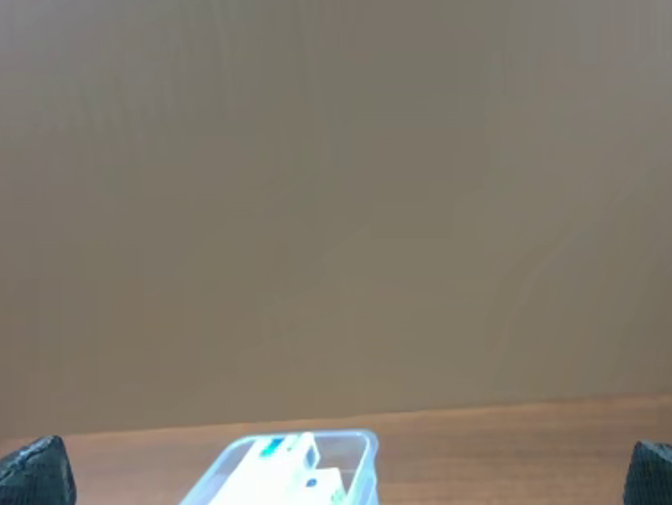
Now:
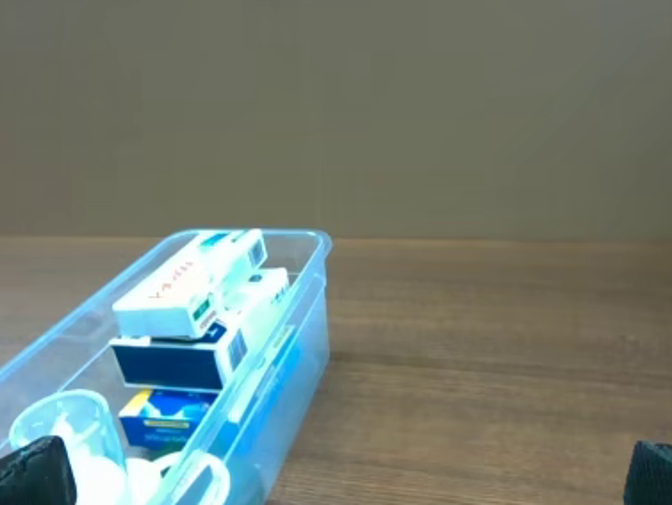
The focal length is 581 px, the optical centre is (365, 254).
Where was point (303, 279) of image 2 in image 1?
[358, 483]
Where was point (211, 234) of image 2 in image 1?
[267, 441]
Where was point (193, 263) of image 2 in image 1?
[256, 479]
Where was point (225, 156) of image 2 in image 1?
[270, 346]
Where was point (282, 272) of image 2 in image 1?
[335, 472]
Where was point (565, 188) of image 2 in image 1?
[592, 348]
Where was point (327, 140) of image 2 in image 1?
[362, 324]
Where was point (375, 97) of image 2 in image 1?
[402, 283]
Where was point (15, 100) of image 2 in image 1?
[82, 312]
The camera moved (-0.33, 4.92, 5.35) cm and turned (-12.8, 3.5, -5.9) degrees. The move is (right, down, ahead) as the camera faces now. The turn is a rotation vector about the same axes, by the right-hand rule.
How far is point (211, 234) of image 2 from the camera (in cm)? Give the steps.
Same point in image 1: (267, 441)
Lens distortion: small
Without the rotation = (267, 441) rotated by (12.8, -3.5, 5.9) degrees = (223, 295)
Parallax in y = 295 - 234 = 61 px
Pixels from centre = 295 - 254 = 41 px
Depth = (focal length · move down - pixels from centre · move ahead) / parallax = (581 · 4.92 - 41 · 5.35) / 61 = (2858.52 - 219.35) / 61 = 2639.17 / 61 = 43.3 cm
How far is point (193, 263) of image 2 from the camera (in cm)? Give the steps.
Same point in image 1: (256, 479)
Lens distortion: small
Without the rotation = (256, 479) rotated by (12.8, -3.5, 5.9) degrees = (211, 328)
Parallax in y = 328 - 263 = 65 px
Pixels from centre = 328 - 254 = 74 px
Depth = (focal length · move down - pixels from centre · move ahead) / parallax = (581 · 4.92 - 74 · 5.35) / 65 = (2858.52 - 395.9) / 65 = 2462.62 / 65 = 37.9 cm
